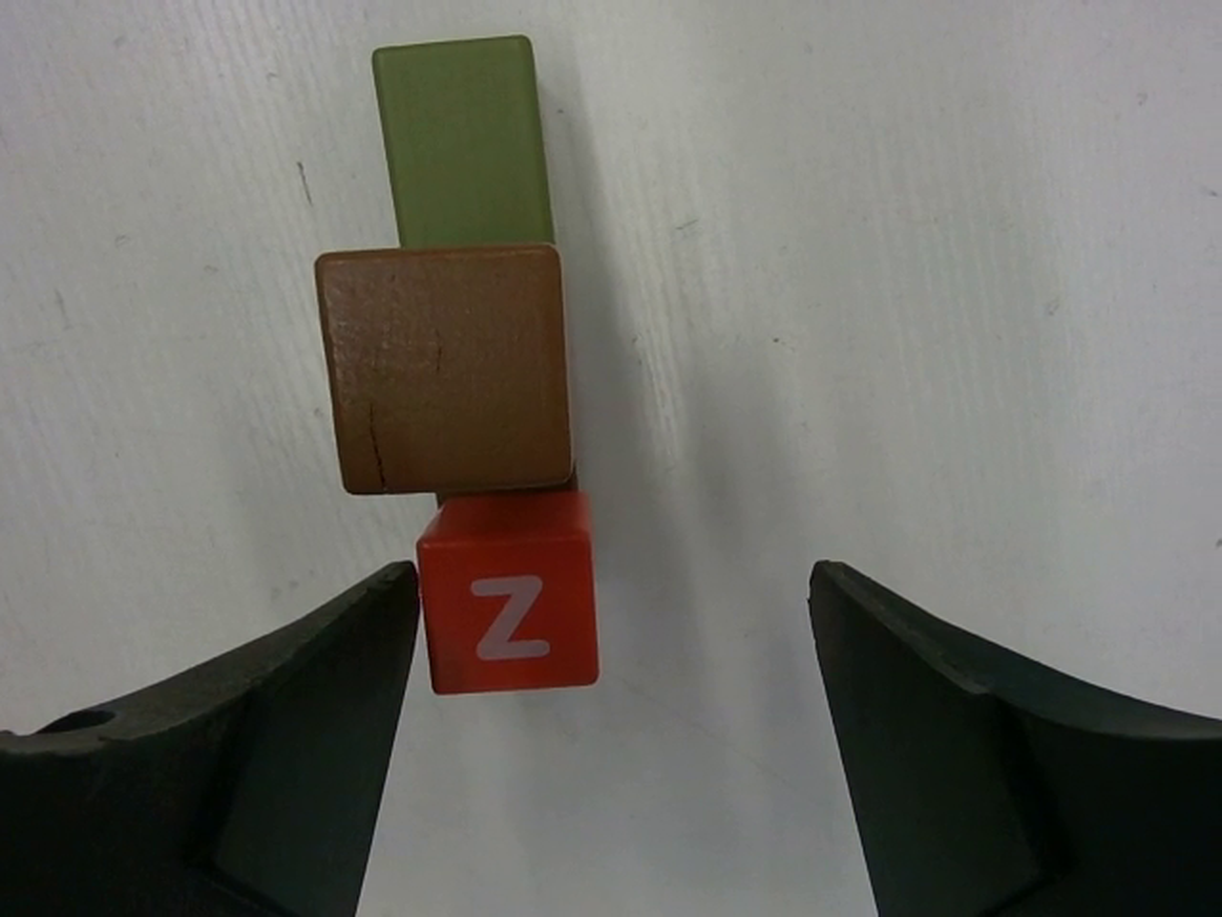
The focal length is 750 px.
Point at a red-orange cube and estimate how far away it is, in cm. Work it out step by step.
Pixel: (506, 558)
Edges: (422, 598), (592, 585)
Apparent size = sqrt((592 - 422)^2 + (598 - 585)^2) = 170 px
Physical size ≈ 2.9 cm
Depth = focal length * physical size / apparent size = 750 * 2.9 / 170 = 12.8 cm
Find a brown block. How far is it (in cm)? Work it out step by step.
Pixel: (443, 339)
Edges: (437, 250), (451, 491)
Apparent size = sqrt((451 - 437)^2 + (491 - 250)^2) = 241 px
Physical size ≈ 2.9 cm
Depth = focal length * physical size / apparent size = 750 * 2.9 / 241 = 9.0 cm
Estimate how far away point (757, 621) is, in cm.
19.2
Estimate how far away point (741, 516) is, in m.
0.19
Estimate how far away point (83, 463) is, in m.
0.18
